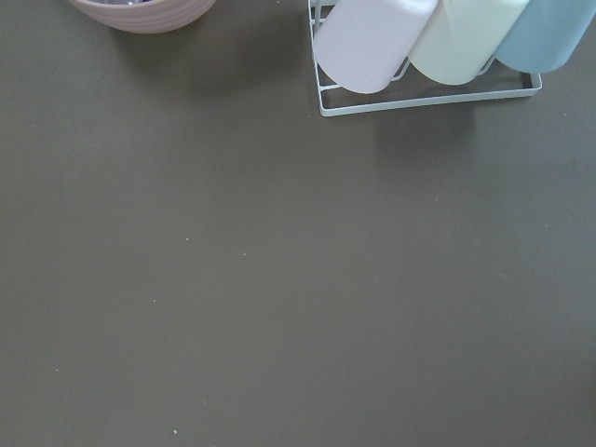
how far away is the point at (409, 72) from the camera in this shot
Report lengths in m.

Somewhere near 0.458 metres.

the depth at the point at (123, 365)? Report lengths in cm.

That's 40.5 centimetres.

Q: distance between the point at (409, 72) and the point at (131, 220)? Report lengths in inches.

My estimate is 12.8 inches.

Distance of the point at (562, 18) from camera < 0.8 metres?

yep

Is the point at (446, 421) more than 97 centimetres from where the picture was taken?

nope

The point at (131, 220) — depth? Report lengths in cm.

The camera is 43.1 centimetres from the point at (131, 220).

